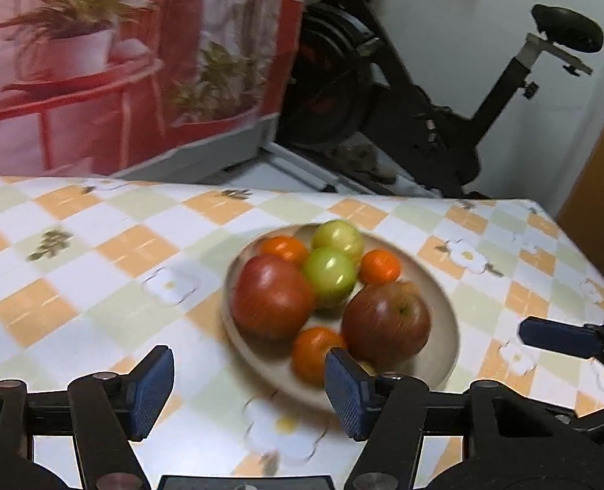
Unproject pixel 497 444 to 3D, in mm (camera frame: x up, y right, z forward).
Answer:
(-36, 37, 69)

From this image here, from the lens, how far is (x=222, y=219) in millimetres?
428

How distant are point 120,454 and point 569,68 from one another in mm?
1248

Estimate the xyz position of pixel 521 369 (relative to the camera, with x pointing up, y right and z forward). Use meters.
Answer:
(-0.113, 0.207, 0.355)

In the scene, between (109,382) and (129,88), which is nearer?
(109,382)

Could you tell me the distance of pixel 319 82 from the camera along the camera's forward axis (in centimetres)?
132.1

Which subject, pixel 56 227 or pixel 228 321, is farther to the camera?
pixel 56 227

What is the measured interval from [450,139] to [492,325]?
918 mm

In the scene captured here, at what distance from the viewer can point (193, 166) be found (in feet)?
3.807

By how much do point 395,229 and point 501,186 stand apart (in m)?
1.151

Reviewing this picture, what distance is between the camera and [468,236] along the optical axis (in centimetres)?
50.8

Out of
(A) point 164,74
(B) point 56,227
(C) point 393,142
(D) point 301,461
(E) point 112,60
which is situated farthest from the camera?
(C) point 393,142

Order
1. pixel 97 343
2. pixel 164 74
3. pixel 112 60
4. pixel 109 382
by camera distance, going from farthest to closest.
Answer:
pixel 164 74, pixel 112 60, pixel 97 343, pixel 109 382

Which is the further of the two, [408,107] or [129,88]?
[408,107]

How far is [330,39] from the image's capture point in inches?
48.42

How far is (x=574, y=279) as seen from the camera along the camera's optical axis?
494 mm

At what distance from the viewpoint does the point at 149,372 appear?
0.114m

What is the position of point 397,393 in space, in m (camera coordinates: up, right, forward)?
(-0.035, 0.024, 0.099)

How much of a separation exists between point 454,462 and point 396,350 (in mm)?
97

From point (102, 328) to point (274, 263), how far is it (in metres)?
0.137

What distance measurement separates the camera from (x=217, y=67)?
1020 mm

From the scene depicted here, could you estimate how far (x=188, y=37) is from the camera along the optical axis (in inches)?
34.84

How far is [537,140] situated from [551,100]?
0.491ft
